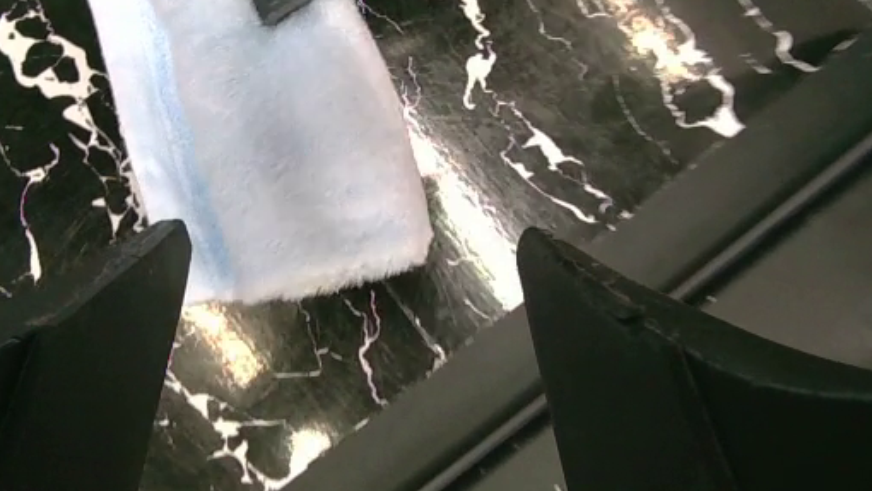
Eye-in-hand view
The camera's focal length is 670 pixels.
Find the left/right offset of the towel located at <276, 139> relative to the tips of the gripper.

Roughly 2.4 centimeters to the left.

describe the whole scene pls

Two black gripper fingers come in from the lower left and right, over a glossy black surface with white marble-like veins. A fluffy white cloth with a pale blue stripe lies on it, with a dark object touching its top edge. A dark raised edge runs diagonally across the lower right, and bright reflections show on the surface.

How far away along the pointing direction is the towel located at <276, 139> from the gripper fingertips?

I'd say 5.1 centimeters.

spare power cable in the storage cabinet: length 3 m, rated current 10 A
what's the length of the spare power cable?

3 m

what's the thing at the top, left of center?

It's a fluffy white cloth with a light blue stripe, like a towel.

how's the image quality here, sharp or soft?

A bit soft and grainy, with glare

